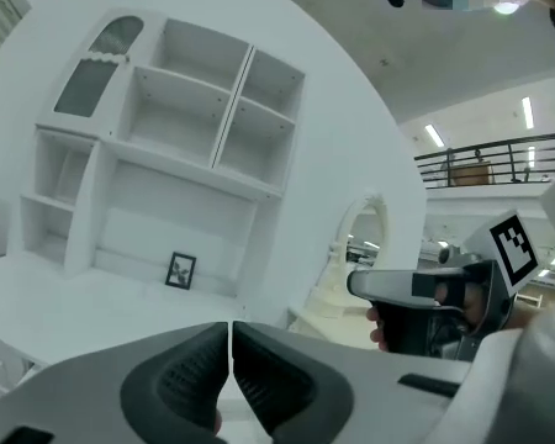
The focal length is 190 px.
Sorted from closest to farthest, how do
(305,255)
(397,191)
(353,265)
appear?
(305,255), (353,265), (397,191)

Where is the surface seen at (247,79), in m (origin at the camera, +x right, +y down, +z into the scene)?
(-0.127, -0.780, 0.884)

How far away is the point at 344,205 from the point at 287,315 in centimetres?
80.1

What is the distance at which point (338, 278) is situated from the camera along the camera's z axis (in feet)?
4.03

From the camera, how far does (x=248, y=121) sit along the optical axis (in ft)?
2.67

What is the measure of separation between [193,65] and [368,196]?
4.574 ft

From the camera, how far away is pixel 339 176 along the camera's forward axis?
124.7cm

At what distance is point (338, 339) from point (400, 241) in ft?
4.09

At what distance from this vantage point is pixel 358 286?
6.77 inches

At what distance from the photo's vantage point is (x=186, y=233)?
807 mm

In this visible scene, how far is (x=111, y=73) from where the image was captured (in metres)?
0.42

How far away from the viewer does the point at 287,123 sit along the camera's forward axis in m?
0.79

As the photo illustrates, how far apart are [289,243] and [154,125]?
940mm

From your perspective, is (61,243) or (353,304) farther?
(353,304)

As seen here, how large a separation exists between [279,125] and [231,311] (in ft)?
2.80

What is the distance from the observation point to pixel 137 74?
1.650ft

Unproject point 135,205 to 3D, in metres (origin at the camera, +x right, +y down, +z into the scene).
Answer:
(-0.634, -0.085, 0.685)

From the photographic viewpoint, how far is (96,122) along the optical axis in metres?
0.41

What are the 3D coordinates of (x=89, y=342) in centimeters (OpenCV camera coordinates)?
(-40.5, 27.6, 23.5)

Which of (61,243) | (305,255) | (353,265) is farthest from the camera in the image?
(353,265)

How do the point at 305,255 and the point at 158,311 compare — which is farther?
the point at 305,255

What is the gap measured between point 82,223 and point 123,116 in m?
0.47

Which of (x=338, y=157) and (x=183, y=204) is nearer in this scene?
(x=183, y=204)
